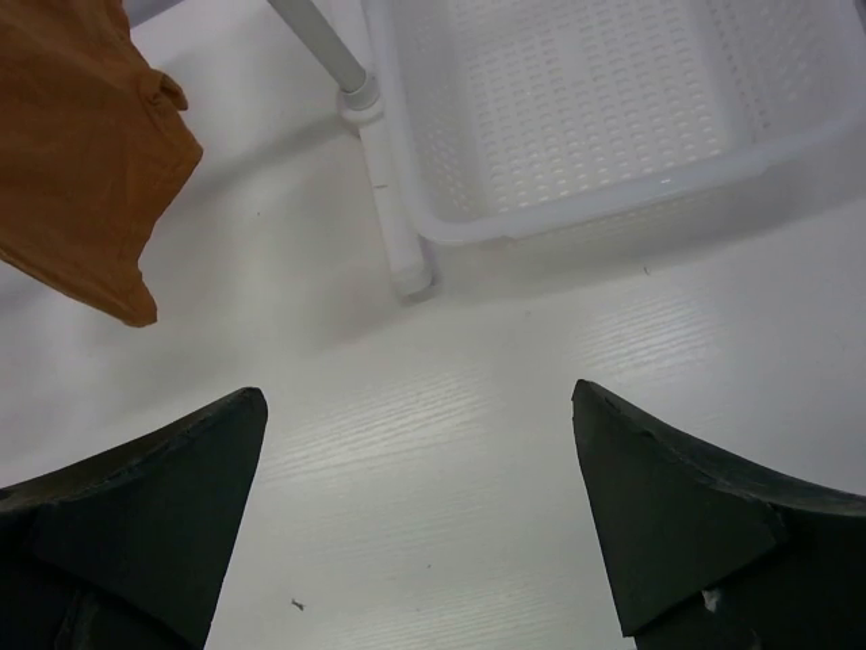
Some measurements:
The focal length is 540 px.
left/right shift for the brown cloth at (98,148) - Left: 0.20 m
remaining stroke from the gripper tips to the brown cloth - 0.21 m
